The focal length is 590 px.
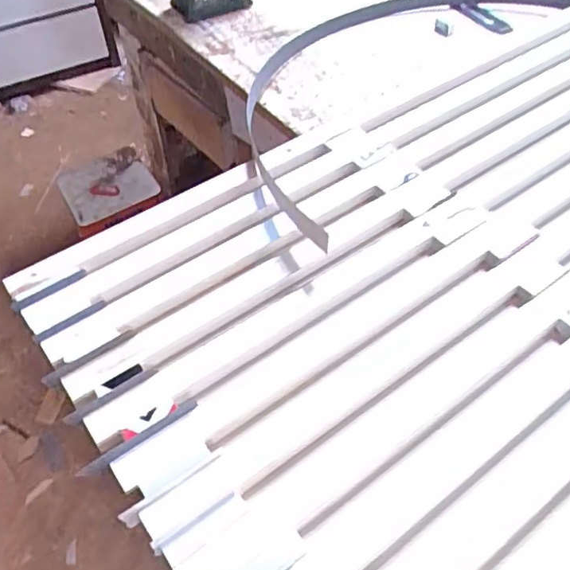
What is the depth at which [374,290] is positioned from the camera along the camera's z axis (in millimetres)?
624

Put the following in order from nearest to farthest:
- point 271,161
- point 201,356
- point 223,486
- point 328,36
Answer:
1. point 223,486
2. point 201,356
3. point 271,161
4. point 328,36

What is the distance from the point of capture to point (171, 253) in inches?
25.96

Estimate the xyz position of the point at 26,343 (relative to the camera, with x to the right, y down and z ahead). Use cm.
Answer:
(-85.0, 19.2, 195.8)

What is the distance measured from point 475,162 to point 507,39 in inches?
17.34

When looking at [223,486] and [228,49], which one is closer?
[223,486]

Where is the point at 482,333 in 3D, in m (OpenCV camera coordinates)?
(0.193, 0.048, 0.583)

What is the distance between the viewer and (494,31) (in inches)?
42.40

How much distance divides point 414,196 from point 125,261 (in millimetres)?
341

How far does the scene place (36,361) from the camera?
6.180ft

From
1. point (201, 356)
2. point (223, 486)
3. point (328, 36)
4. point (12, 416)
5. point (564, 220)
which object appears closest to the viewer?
point (223, 486)

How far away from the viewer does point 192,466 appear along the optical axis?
486 mm

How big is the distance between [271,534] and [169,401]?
0.146 m

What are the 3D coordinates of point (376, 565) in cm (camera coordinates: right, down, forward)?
(6.9, 20.9, 44.5)

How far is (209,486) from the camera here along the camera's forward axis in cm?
47.6

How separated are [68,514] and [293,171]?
115.4 cm

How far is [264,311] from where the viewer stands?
596 millimetres

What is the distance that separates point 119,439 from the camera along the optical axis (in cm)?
50.8

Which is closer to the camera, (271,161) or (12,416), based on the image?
(271,161)

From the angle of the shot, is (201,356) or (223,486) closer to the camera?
(223,486)

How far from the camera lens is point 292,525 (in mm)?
461

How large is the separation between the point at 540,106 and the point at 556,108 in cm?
2.3

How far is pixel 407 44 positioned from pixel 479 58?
4.83 inches
